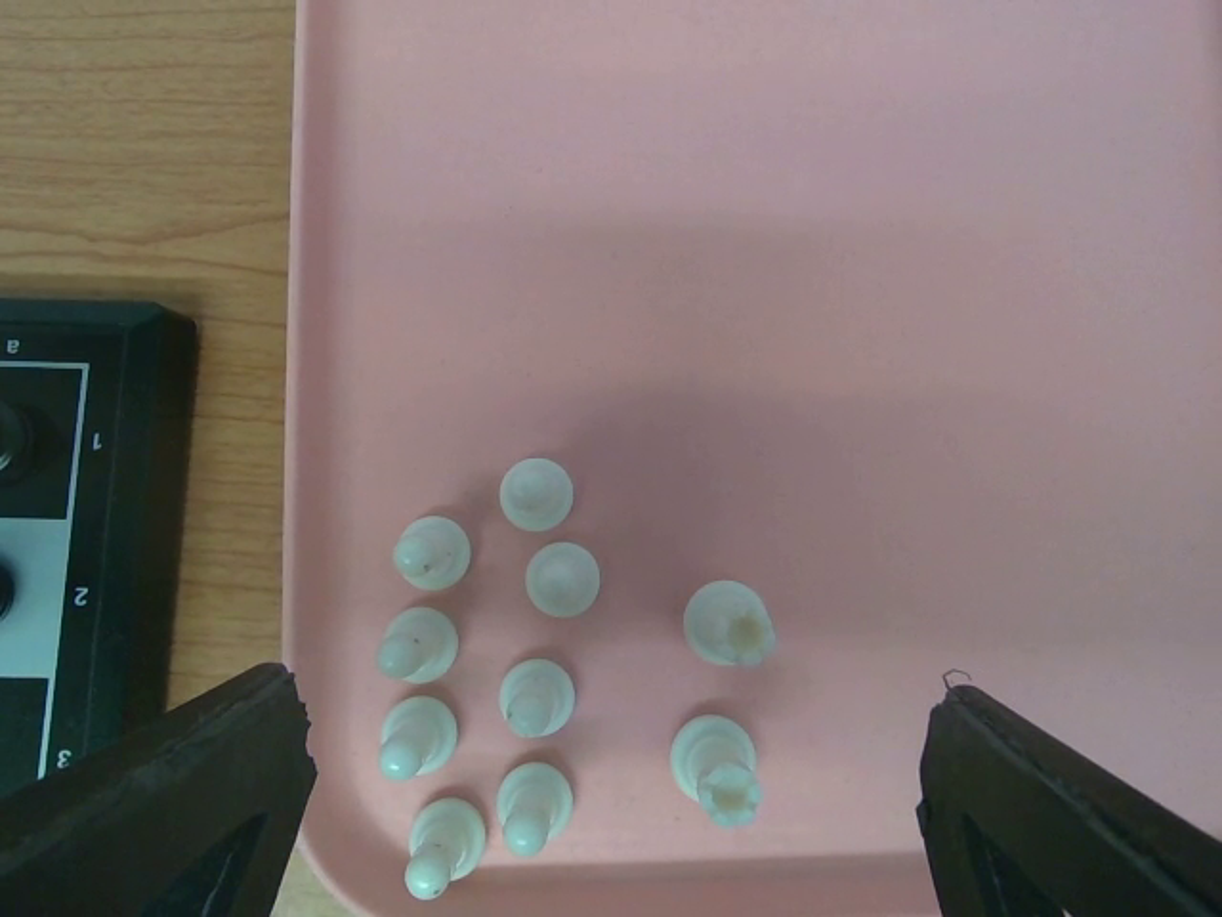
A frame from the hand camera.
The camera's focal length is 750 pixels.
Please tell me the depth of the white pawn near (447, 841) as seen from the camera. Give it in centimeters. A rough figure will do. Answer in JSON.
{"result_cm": 15}
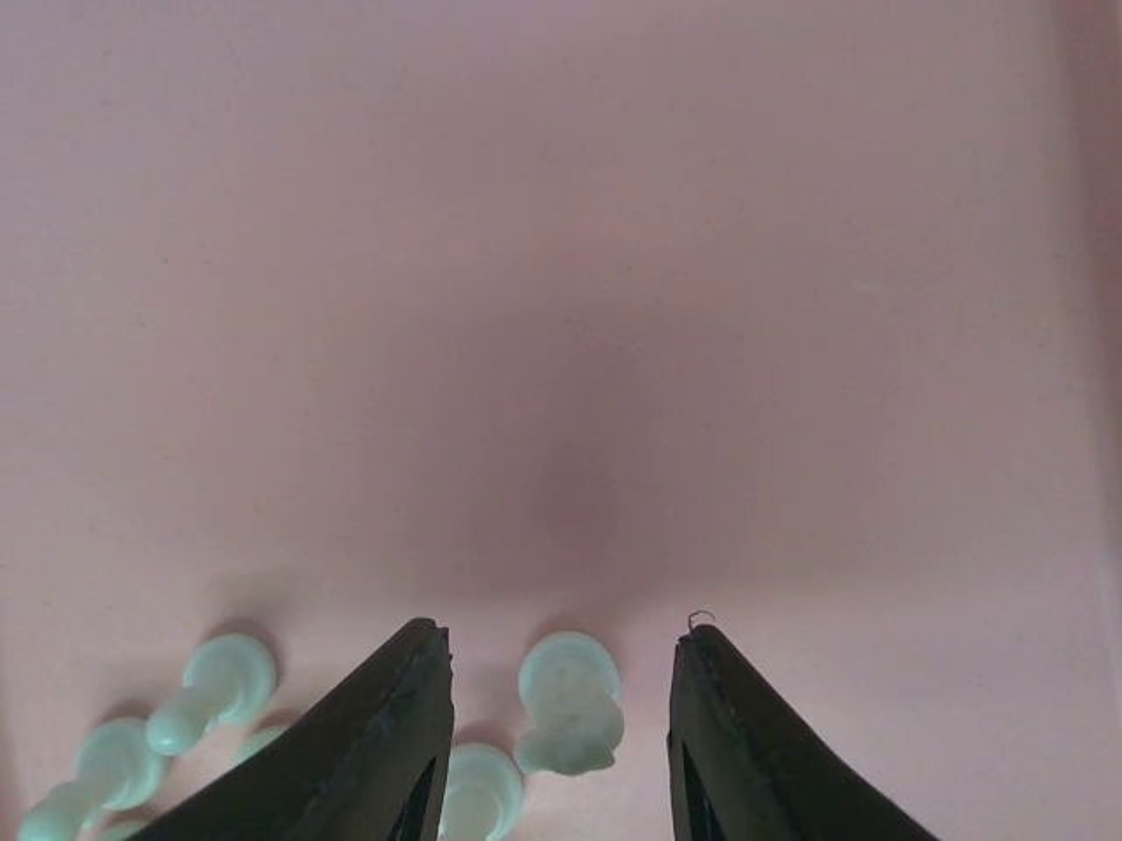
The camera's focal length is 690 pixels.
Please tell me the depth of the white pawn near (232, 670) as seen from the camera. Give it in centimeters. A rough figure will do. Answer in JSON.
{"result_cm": 12}
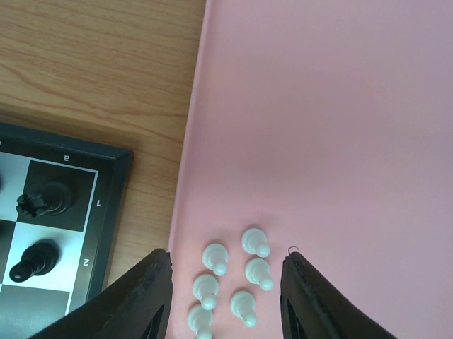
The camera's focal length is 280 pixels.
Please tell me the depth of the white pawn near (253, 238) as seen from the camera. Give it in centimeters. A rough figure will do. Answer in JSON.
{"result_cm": 17}
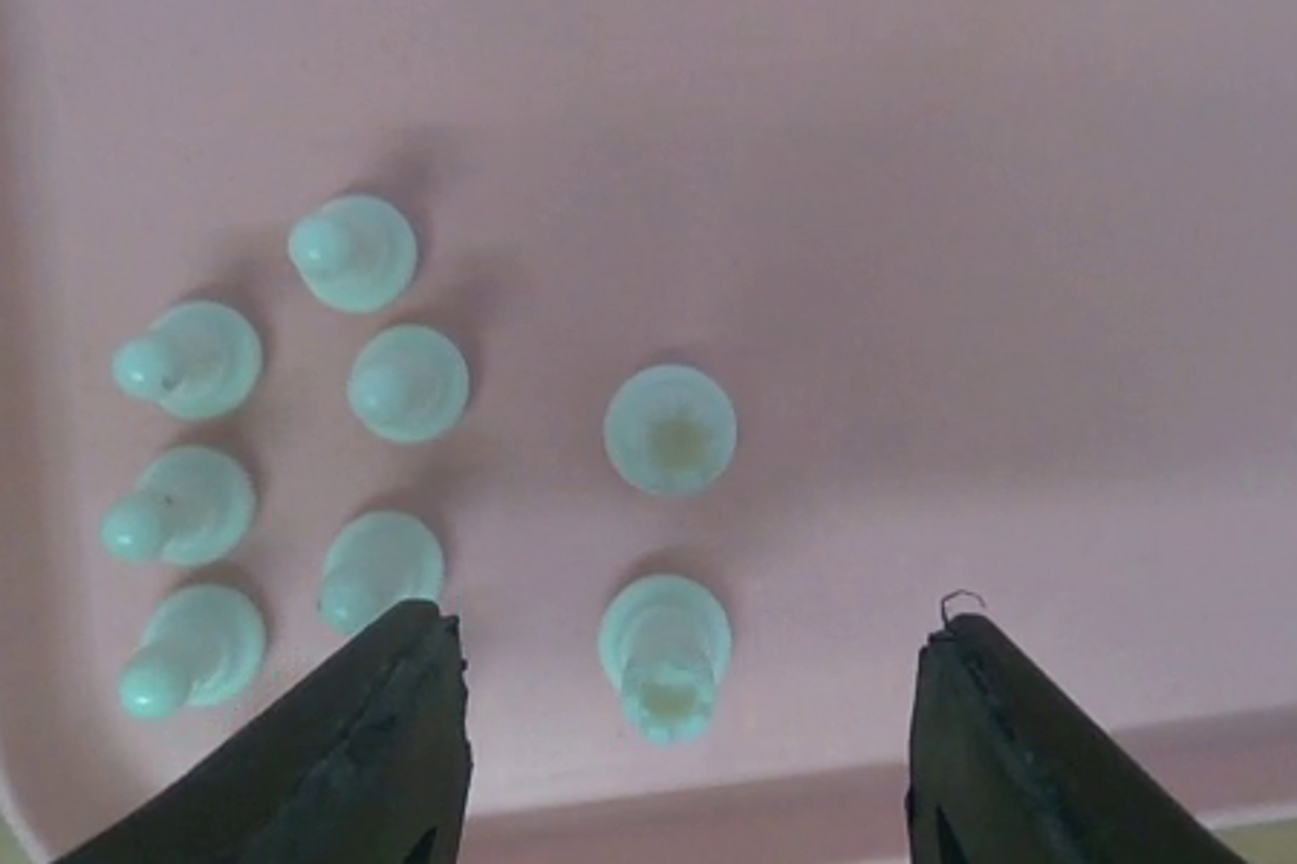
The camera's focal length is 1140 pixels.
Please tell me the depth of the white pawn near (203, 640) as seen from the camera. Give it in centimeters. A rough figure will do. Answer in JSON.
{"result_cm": 14}
